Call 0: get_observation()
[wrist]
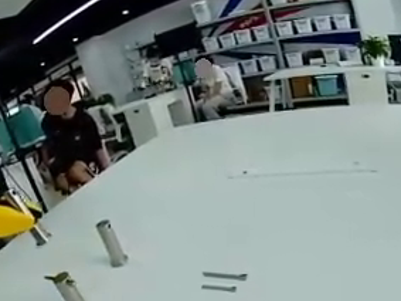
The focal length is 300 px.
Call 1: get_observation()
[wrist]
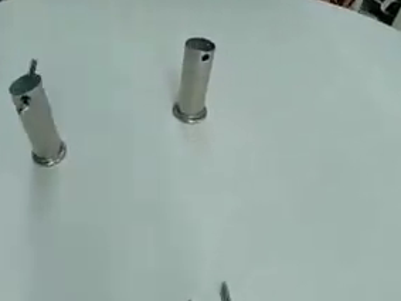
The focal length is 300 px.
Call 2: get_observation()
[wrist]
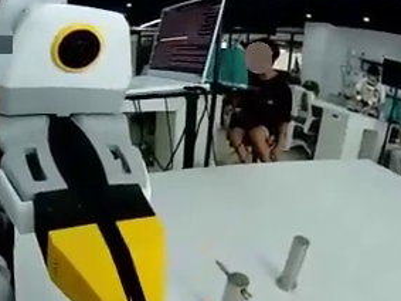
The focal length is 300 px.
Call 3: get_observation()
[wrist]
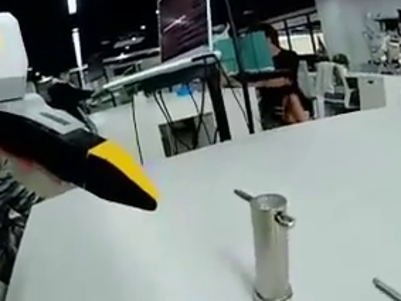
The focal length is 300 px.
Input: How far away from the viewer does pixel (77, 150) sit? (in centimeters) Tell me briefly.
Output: Around 15.4cm.
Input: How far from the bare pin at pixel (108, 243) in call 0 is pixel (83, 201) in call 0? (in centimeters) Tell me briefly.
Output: Just about 34.6cm.
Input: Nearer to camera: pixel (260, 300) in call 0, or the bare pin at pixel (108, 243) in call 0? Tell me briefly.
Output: Pixel (260, 300) in call 0, by the look of it.
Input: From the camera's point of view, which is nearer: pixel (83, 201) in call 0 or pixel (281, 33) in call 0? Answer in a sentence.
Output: Pixel (83, 201) in call 0 is nearer the lens.
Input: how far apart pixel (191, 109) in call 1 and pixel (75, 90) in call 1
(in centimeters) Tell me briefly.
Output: About 10.2cm.
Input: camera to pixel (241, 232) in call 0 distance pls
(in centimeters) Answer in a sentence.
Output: It's roughly 38.5cm from the lens.
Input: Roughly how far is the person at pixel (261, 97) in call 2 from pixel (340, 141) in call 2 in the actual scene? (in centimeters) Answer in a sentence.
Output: I get 156.5cm.
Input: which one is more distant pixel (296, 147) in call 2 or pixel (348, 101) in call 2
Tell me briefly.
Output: Pixel (348, 101) in call 2, by depth.
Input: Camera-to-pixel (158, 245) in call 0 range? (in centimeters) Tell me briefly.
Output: 40.2cm.
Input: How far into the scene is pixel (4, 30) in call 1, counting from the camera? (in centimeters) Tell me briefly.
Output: Looks like 31.5cm.
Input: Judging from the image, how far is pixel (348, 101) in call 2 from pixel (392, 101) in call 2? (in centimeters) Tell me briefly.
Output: Close to 139.5cm.
